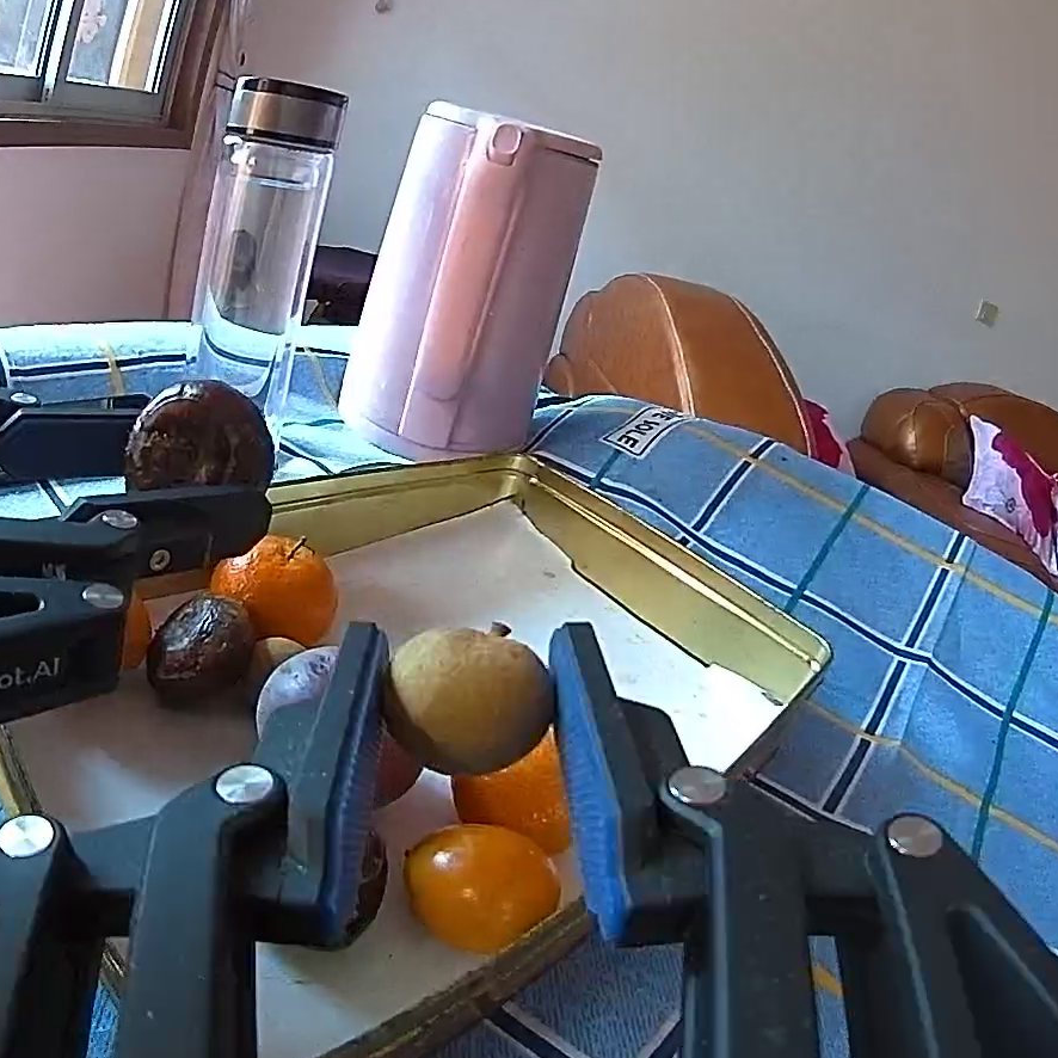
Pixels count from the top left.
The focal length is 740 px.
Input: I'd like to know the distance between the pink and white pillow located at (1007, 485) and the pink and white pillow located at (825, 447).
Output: I get 78.1 cm.
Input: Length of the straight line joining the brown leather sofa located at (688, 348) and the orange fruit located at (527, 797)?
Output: Just about 126.0 cm.
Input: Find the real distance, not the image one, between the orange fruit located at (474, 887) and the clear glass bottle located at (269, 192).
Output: Around 33.7 cm, point to point.
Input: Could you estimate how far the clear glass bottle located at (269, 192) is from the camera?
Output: Approximately 36.3 cm.
